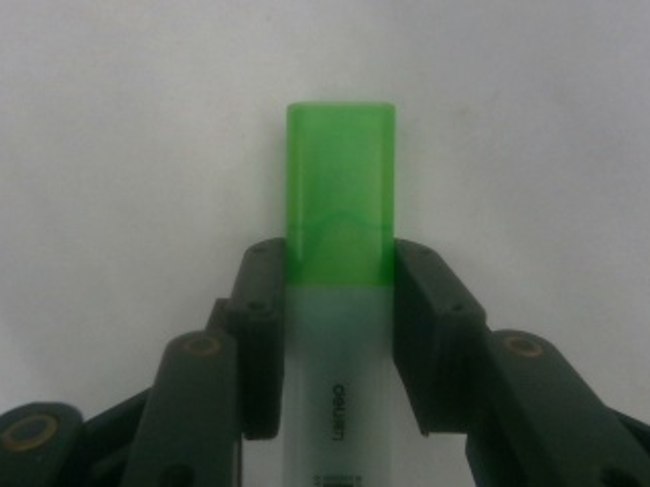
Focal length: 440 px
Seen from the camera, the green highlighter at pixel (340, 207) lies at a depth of 8 centimetres.
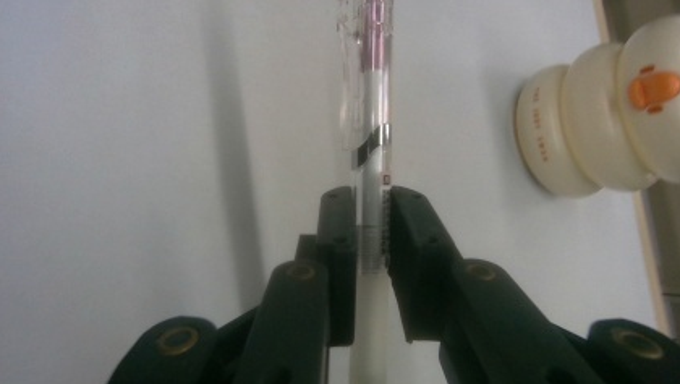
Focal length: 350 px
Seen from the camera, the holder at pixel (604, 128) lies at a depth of 21 centimetres.
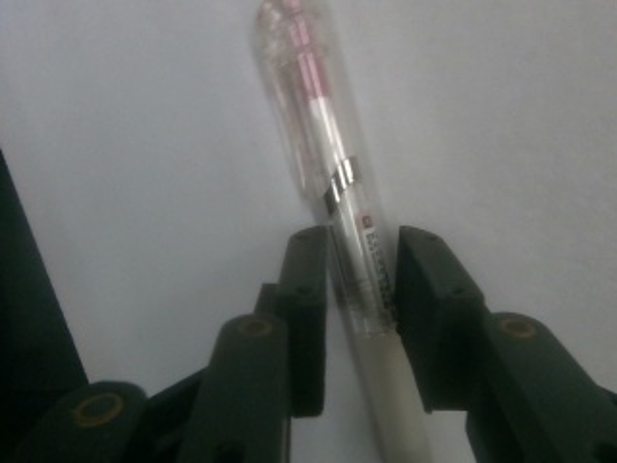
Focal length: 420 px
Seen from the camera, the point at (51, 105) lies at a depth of 11 centimetres.
